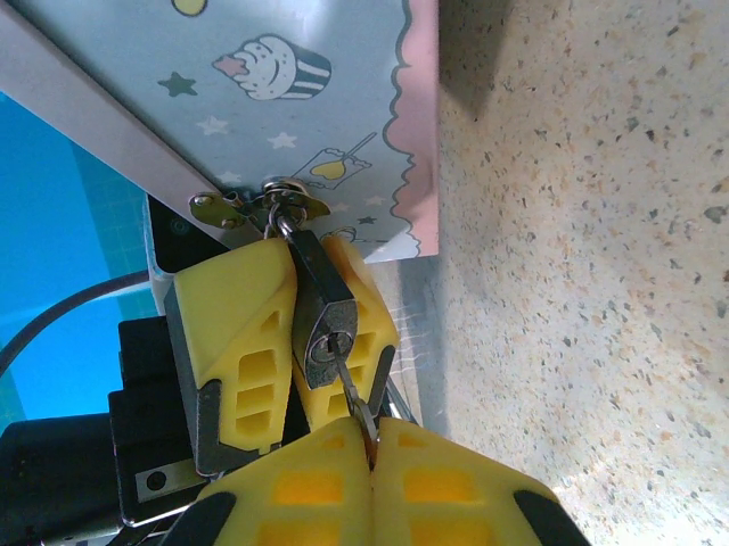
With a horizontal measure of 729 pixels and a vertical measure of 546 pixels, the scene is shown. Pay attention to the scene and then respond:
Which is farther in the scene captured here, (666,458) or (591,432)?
(591,432)

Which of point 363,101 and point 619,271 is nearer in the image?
point 363,101

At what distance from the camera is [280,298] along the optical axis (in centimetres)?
10.7

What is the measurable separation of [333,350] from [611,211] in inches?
3.02

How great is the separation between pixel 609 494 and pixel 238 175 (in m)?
0.146

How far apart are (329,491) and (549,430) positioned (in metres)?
0.128

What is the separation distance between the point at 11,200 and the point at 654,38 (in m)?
0.858

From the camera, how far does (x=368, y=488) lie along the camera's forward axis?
6.5 centimetres

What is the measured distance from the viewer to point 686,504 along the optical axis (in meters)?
0.106

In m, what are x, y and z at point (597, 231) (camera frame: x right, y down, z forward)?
(0.060, -0.012, 0.115)

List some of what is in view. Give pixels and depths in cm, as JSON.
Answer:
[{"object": "padlock", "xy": [324, 298], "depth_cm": 10.1}, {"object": "key", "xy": [355, 407], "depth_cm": 9.4}]

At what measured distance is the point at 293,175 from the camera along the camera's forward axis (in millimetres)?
112

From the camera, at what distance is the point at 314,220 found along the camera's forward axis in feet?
0.440

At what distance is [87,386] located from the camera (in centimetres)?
72.7

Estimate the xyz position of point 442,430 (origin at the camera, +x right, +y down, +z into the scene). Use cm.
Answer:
(6.6, 13.3, 38.7)

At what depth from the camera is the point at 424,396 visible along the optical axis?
433 millimetres

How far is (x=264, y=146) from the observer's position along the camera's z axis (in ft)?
0.327

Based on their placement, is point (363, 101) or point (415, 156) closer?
point (363, 101)
